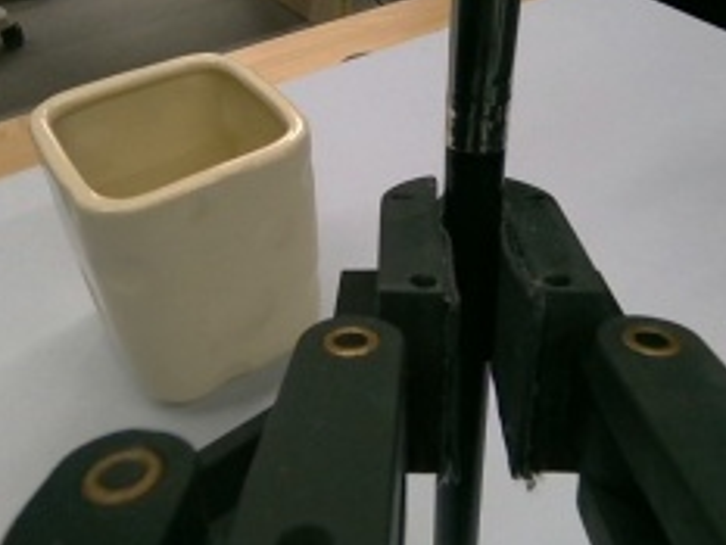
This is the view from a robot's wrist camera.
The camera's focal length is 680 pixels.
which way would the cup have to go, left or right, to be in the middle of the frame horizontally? Right
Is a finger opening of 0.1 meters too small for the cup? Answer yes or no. No
